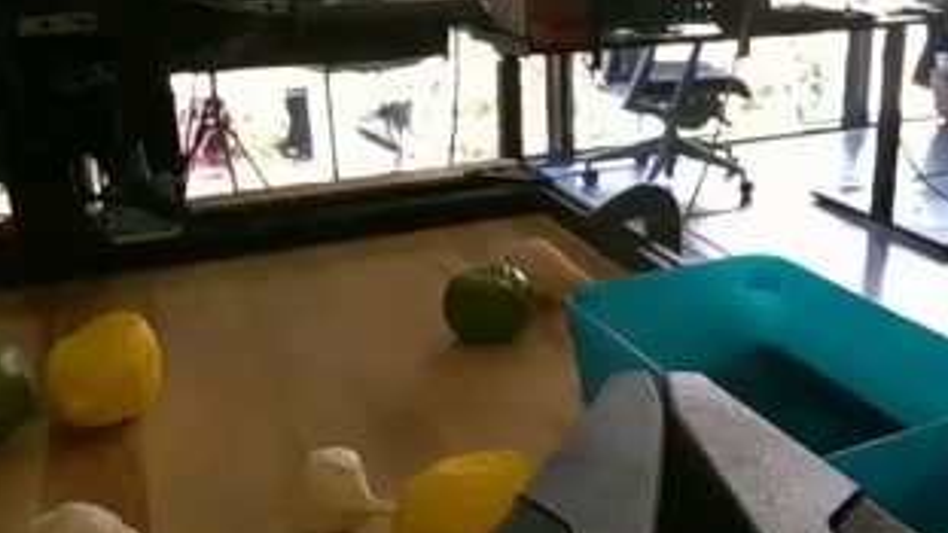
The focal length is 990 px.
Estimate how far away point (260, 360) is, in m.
0.564
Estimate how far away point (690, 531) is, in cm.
8.6
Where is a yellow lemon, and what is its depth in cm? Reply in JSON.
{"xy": [105, 363], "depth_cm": 48.0}
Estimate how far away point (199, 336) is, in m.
0.599
